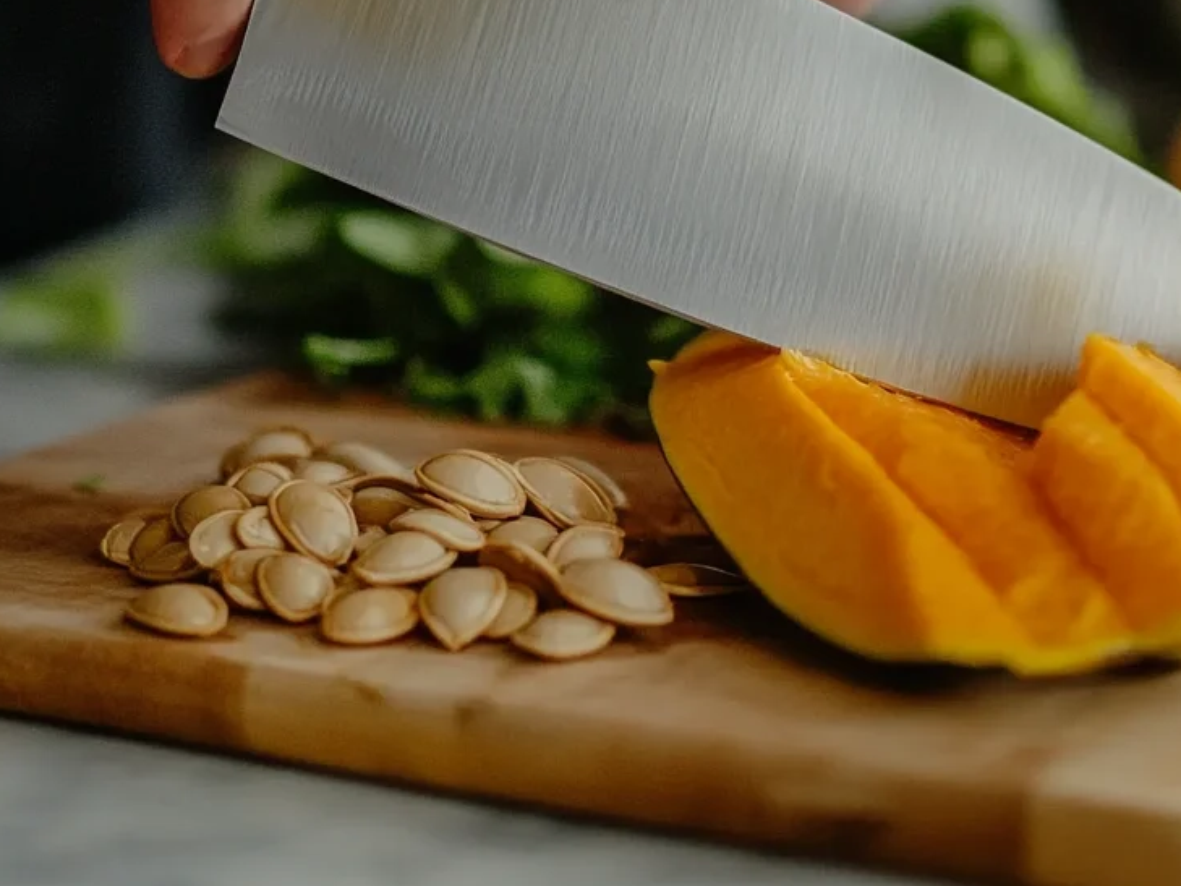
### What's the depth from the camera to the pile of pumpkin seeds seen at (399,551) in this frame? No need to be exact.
Approx. 24 inches.

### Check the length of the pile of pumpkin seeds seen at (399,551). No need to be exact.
Approx. 4 inches.

